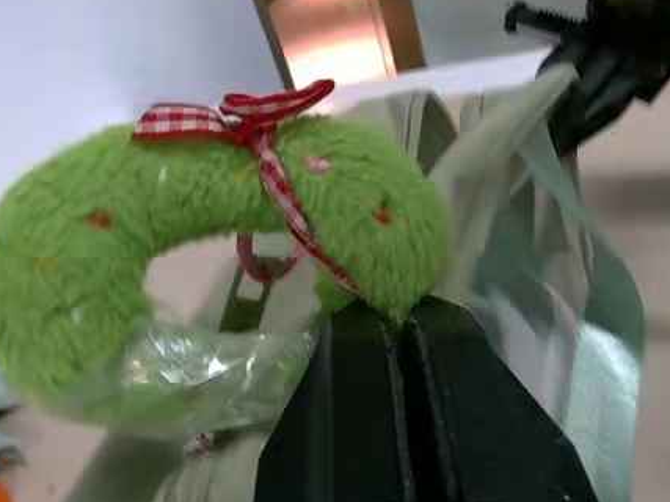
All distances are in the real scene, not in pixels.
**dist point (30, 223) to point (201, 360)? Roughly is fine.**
32 mm

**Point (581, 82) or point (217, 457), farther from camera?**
point (581, 82)

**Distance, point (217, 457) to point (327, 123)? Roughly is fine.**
55 mm

